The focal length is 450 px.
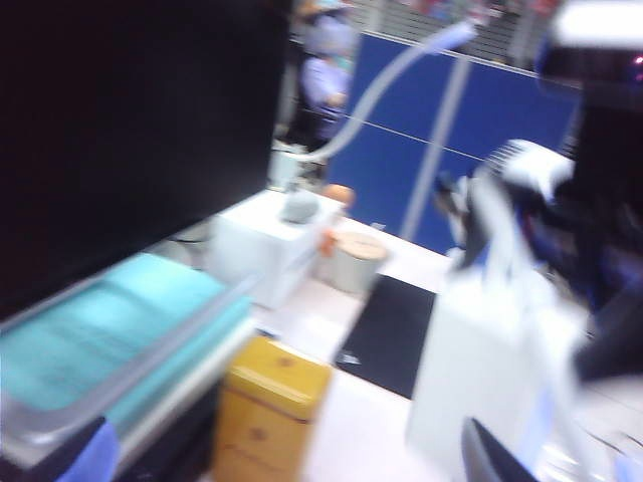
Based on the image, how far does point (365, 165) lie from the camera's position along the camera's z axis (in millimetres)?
2777

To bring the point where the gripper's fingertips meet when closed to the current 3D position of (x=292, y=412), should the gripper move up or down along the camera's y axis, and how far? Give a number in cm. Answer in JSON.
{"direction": "down", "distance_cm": 9.8}

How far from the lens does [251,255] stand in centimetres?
67.1

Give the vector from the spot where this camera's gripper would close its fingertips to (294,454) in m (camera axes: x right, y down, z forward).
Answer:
(-0.020, 0.139, 0.287)

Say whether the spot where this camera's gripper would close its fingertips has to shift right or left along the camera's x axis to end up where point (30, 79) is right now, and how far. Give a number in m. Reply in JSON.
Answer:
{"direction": "left", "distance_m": 0.161}

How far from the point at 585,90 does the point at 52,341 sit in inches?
17.12

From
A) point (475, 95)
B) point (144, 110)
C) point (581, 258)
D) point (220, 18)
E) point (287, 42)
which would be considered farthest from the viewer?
point (475, 95)

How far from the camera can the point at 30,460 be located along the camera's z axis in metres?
0.337

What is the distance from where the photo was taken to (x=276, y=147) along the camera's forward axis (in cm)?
62.5

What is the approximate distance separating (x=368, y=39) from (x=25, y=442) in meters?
2.558

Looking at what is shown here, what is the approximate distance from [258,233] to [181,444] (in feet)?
1.044

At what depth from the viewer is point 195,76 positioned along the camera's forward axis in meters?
0.406

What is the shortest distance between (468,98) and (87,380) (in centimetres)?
242.3

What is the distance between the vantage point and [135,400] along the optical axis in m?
0.372

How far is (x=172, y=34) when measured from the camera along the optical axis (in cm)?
36.1

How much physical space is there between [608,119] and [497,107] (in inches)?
94.57

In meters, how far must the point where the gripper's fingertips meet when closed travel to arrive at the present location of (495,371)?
0.087

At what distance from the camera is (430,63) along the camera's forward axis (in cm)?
246.2

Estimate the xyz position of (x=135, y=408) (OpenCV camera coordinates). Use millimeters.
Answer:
(-156, 133, 368)

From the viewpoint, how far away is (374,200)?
281.9 centimetres

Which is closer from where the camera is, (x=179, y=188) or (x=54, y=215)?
(x=54, y=215)

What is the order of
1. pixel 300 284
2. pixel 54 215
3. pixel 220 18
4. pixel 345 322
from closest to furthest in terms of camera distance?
pixel 54 215 → pixel 220 18 → pixel 345 322 → pixel 300 284

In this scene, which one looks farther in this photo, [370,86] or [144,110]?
[370,86]

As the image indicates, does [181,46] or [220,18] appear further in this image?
[220,18]

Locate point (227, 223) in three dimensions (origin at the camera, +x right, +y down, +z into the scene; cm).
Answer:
(-15.0, -2.8, 66.7)

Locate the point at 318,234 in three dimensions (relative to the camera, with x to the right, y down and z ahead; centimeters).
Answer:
(-1.9, -1.3, 77.2)

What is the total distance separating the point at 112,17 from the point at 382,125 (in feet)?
8.090
